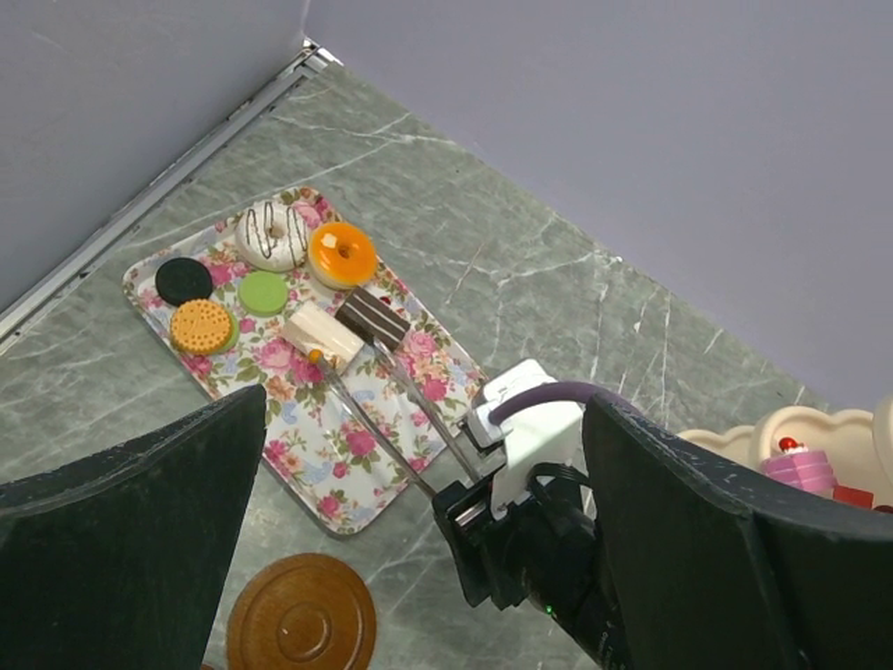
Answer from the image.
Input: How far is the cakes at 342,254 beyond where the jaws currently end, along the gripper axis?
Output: Around 12.6 in to go.
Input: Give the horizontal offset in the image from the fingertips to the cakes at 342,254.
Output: Probably 3.9 in left.
